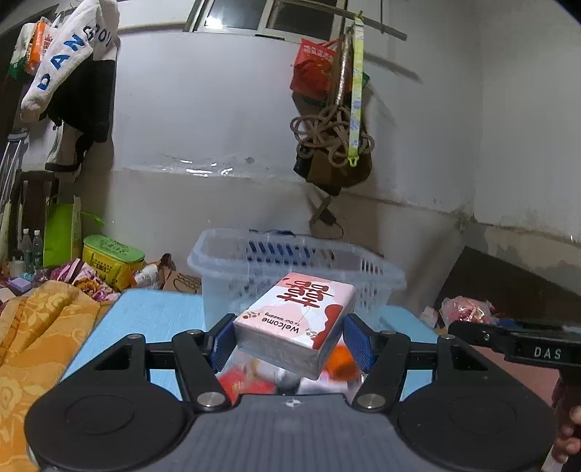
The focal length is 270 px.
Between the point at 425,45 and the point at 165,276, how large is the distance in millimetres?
1733

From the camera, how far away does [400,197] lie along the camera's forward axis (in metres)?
1.155

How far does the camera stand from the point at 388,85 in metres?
1.010

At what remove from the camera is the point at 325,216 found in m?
1.101

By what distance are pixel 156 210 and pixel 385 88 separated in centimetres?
115.4

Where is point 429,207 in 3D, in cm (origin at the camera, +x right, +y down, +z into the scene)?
(68.4, -24.2, 118.7)

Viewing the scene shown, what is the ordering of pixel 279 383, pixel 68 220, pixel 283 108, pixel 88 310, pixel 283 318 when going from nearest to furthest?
pixel 283 318
pixel 279 383
pixel 88 310
pixel 68 220
pixel 283 108

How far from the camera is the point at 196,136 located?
3.194 feet

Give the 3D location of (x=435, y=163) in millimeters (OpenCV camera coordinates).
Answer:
(714, -462, 1133)

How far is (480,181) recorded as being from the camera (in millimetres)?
1156

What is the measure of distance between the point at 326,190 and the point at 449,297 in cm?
83.2

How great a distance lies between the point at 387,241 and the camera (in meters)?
1.200

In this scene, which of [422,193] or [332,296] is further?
[422,193]

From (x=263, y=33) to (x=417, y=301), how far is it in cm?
152.5

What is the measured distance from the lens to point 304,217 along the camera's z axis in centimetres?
112.1

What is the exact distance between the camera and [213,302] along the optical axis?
11.92 inches

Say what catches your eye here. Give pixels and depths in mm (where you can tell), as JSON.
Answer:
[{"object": "orange blanket", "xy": [32, 345]}, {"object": "blue table", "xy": [153, 316], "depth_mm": 367}, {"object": "clear plastic basket", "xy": [290, 265]}]

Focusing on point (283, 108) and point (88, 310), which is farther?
point (283, 108)
